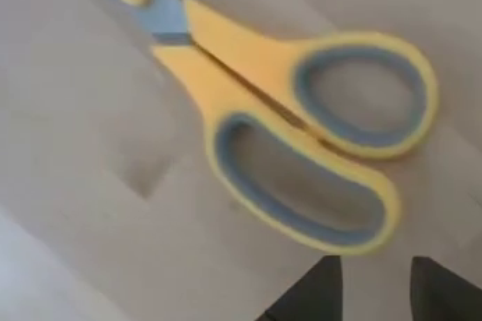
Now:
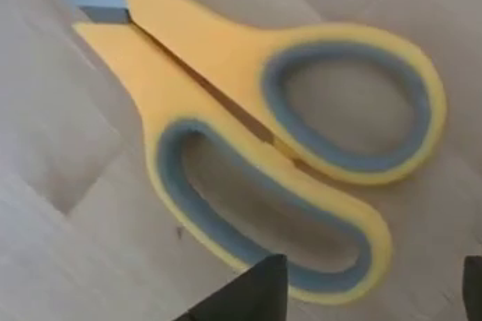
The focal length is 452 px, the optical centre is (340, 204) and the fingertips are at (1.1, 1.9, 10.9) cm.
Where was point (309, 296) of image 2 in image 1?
[336, 248]
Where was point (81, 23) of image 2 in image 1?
[154, 45]
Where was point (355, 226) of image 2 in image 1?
[372, 191]
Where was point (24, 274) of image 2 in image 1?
[112, 248]
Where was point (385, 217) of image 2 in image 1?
[395, 183]
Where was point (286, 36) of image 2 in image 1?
[311, 46]
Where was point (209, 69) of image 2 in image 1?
[252, 74]
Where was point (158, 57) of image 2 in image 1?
[213, 69]
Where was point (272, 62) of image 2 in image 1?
[300, 65]
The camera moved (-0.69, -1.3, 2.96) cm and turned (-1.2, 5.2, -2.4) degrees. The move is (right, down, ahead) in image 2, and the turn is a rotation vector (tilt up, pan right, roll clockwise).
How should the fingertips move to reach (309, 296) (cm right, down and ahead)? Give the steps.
In image 1: (336, 248)
Lens distortion: small
With the camera's turn undone = (336, 248) rotated by (1.2, -5.2, 2.4) degrees = (293, 238)
Disparity in y = 238 − 296 = -58 px
Pixels from centre = 238 − 204 = 34 px
Depth = (focal length × move down − pixels from centre × move ahead) ÷ disparity = (452 × (-1.3) − 34 × 2.96) ÷ (-58) = (-587.6 − 100.64) ÷ (-58) = -688.24 ÷ (-58) = 11.9 cm
Right of the camera = (x − centre x) × depth ÷ focal length = (309 − 340) × 11.9 ÷ 452 = -0.8 cm
Down from the camera = (y − centre y) × depth ÷ focal length = (296 − 204) × 11.9 ÷ 452 = 2.4 cm
From the fingertips = (right, down, depth) − fingertips = (-0.8, 2.4, 11.9) − (1.1, 1.9, 10.9) = (-1.9, 0.5, 1.0) cm
Would the fingertips close on that exact spot? maybe
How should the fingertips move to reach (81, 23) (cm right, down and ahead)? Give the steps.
In image 1: (154, 45)
Lens distortion: small
With the camera's turn undone = (154, 45) rotated by (1.2, -5.2, 2.4) degrees = (110, 18)
Disparity in x = 110 − 81 = 29 px
Pixels from centre = 110 − 340 = -230 px
Depth = (focal length × move right − pixels from centre × move ahead) ÷ disparity = (452 × (-0.69) − (-230) × 2.96) ÷ 29 = (-311.88 − (-680.8)) ÷ 29 = 368.92 ÷ 29 = 12.7 cm
Right of the camera ≈ -7.4 cm
Down from the camera ≈ -5.2 cm
From the fingertips = (right, down, depth) − fingertips = (-7.4, -5.2, 12.7) − (1.1, 1.9, 10.9) = (-8.5, -7.1, 1.8) cm
Would the fingertips close on that exact spot? no
